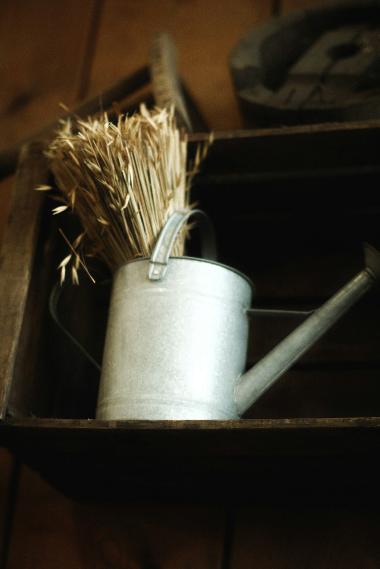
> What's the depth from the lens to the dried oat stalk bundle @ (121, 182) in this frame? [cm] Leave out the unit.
108.2
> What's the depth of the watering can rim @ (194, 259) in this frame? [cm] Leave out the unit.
105.6
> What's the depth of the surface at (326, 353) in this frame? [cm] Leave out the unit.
122.5
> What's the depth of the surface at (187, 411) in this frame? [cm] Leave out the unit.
99.4
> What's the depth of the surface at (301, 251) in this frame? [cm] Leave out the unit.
131.3
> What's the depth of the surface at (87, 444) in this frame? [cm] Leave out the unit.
100.9
